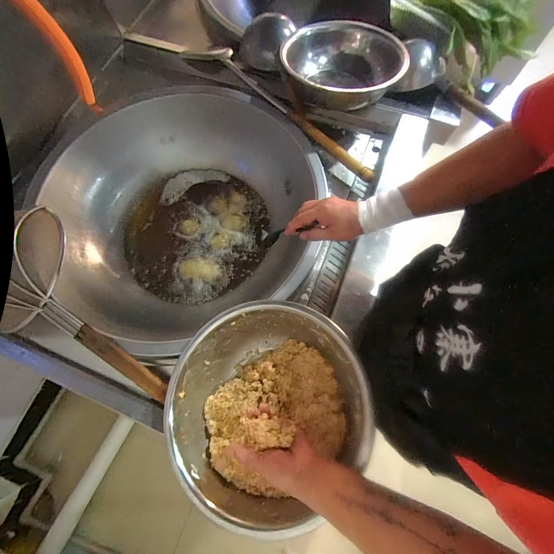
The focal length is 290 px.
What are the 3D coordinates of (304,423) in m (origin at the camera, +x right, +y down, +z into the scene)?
(0.049, 0.259, 0.515)

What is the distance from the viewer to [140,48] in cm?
100.1

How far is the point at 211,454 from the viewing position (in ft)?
1.77

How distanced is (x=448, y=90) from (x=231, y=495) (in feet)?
3.67

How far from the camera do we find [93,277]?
0.80 meters

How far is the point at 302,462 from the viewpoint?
1.375 ft

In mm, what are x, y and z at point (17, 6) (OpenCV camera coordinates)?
(-652, -680, 730)

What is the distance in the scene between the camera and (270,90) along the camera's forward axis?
886mm

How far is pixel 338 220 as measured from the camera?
495 millimetres

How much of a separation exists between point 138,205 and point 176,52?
1.727ft

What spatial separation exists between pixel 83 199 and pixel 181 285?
0.39 meters

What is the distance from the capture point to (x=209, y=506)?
467 millimetres

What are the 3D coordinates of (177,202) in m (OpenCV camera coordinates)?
(-0.325, -0.242, 0.951)

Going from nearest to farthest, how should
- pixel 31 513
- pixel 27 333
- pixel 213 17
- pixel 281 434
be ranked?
pixel 281 434
pixel 27 333
pixel 213 17
pixel 31 513

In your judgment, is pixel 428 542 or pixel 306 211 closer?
pixel 428 542

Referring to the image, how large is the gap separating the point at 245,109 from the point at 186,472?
3.001ft

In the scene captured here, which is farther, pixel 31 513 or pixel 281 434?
pixel 31 513

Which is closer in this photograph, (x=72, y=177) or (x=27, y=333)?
(x=27, y=333)

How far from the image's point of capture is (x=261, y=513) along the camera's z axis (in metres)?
0.47

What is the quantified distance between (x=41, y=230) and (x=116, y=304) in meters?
0.24

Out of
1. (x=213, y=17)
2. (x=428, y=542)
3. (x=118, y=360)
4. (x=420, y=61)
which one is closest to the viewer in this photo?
(x=428, y=542)

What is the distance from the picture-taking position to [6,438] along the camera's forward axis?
1.16m

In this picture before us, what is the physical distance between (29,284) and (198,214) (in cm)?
47.5
